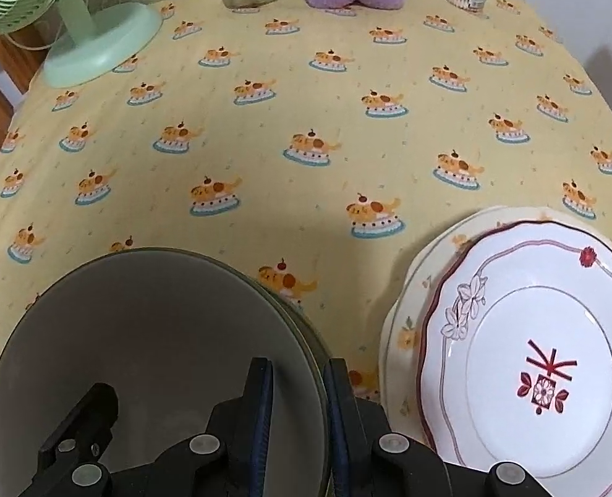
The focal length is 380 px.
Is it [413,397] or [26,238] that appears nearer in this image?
[413,397]

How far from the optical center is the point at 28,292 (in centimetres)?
24.5

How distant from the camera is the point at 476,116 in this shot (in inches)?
11.96

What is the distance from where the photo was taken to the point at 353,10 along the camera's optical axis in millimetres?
390

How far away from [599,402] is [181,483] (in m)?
0.24

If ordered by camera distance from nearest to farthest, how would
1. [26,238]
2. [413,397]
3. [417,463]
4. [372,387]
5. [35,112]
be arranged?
[417,463]
[413,397]
[372,387]
[26,238]
[35,112]

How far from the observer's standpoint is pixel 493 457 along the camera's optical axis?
0.529 ft

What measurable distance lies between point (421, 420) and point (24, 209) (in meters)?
0.36

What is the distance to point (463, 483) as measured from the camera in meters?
0.07

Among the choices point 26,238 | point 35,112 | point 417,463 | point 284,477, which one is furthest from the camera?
point 35,112

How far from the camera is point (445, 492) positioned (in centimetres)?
5.9

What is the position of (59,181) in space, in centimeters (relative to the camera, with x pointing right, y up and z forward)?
(-22.5, 6.6, 29.4)

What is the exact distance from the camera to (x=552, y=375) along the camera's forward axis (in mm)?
180

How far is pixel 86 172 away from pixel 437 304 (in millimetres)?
301

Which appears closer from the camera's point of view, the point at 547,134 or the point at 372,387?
the point at 372,387

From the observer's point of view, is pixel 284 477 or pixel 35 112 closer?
pixel 284 477

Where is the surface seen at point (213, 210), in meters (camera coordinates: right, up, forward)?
(-0.066, 0.028, 0.268)

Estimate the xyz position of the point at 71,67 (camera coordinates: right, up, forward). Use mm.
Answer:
(-278, 225, 358)

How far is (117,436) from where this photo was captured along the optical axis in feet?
0.45

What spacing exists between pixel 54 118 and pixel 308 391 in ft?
1.33

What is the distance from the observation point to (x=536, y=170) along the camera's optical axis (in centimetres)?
27.6

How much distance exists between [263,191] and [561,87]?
1.157 feet

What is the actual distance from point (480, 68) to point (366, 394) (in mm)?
336
